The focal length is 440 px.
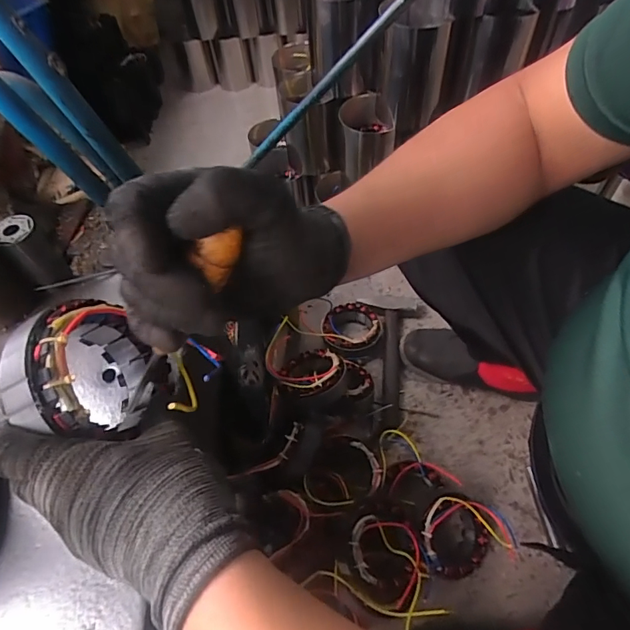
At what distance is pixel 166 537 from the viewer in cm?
22.2

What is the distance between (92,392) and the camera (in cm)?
38.5

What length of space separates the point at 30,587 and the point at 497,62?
2.776ft

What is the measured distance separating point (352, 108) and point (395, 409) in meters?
0.57

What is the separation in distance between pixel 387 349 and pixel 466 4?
0.56m

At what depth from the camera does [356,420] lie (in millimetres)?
741

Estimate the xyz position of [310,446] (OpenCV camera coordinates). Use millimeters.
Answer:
(-7, 203, 684)

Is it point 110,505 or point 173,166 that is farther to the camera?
point 173,166

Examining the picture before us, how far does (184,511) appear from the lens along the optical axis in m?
0.23

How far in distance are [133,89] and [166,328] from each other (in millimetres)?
1360

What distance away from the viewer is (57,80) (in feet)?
1.39

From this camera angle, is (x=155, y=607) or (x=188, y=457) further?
(x=188, y=457)

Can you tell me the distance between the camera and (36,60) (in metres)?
0.40

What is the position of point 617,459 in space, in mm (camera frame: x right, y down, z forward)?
(202, 96, 295)

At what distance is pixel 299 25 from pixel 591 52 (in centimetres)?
124.3

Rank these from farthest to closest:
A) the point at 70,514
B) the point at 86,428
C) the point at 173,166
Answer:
1. the point at 173,166
2. the point at 86,428
3. the point at 70,514

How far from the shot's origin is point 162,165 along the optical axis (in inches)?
49.47

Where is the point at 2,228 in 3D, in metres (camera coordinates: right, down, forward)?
(-0.279, -0.078, 0.395)

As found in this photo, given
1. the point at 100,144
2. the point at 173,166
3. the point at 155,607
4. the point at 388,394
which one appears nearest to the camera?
the point at 155,607

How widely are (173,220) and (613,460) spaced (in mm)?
317

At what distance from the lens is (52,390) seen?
0.852 feet

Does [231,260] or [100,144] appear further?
[100,144]

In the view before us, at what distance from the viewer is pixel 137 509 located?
0.23 meters
